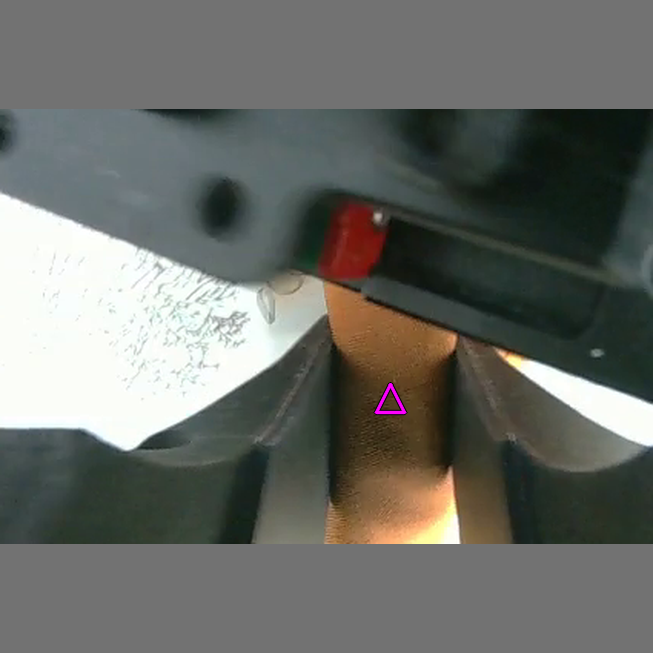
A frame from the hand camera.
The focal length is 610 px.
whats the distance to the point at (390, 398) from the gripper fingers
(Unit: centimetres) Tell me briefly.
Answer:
3.1 centimetres in a straight line.
